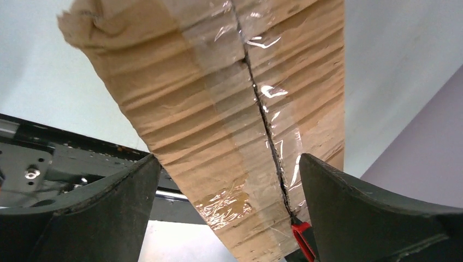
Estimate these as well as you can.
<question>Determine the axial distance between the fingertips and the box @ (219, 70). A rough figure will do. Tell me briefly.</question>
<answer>Something like 2 centimeters.</answer>
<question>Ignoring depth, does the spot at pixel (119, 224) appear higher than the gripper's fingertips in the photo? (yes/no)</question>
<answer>No.</answer>
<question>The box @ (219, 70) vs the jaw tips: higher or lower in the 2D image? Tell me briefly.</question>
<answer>The box @ (219, 70) is higher in the 2D image.</answer>
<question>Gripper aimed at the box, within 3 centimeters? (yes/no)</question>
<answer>no</answer>
